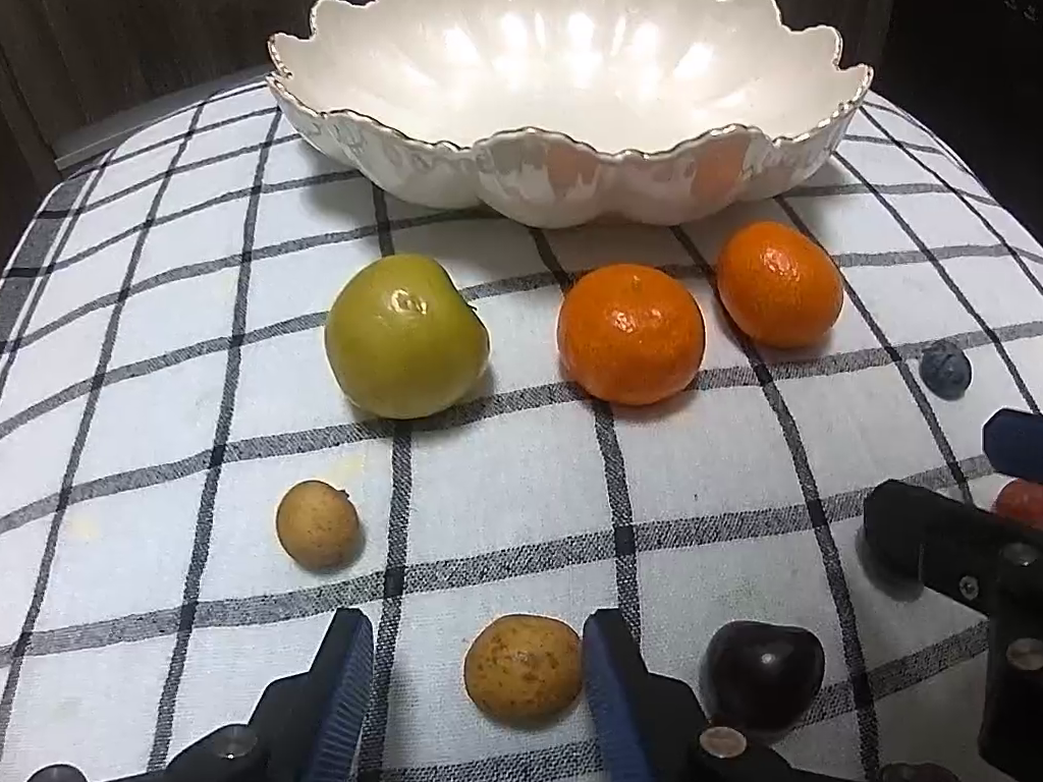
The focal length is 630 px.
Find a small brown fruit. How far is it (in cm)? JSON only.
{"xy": [317, 523], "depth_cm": 15.6}
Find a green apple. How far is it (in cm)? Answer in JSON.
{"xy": [404, 335], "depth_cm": 16.3}
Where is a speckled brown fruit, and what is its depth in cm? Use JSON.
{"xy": [524, 671], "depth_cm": 12.8}
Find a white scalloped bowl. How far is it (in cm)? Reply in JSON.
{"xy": [564, 80], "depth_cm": 31.8}
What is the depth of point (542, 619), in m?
0.137
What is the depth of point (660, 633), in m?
0.148
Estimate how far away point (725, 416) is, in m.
0.185
